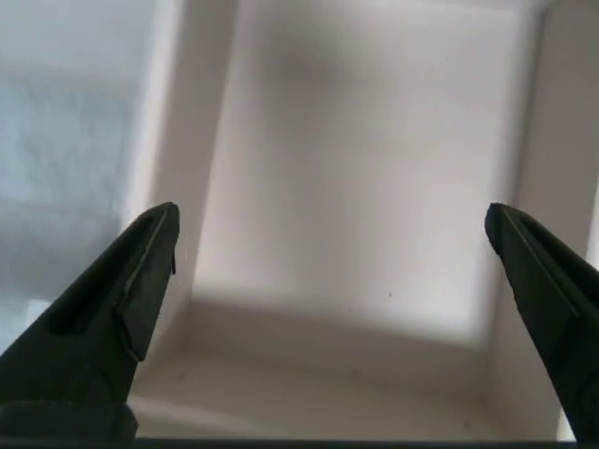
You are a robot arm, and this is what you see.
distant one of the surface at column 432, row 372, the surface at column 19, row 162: the surface at column 19, row 162
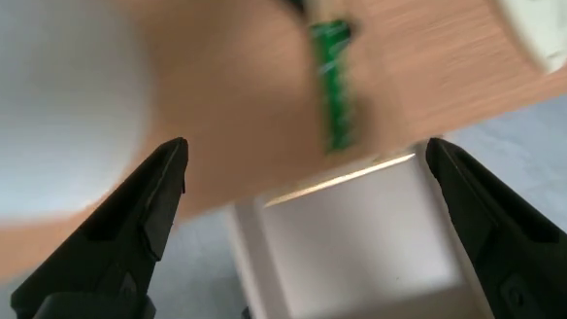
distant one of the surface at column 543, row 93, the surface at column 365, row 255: the surface at column 365, row 255
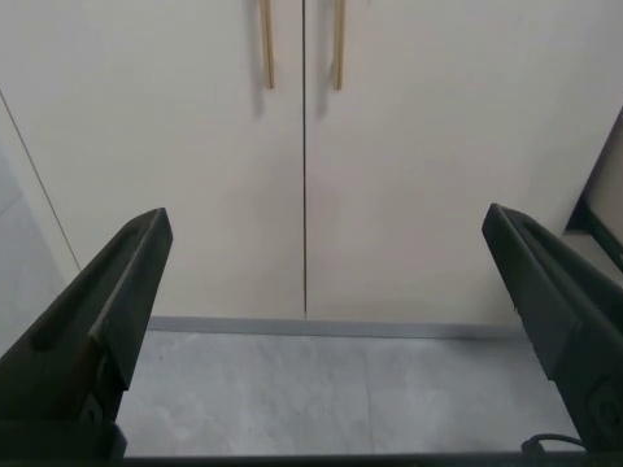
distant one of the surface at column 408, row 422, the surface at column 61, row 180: the surface at column 408, row 422
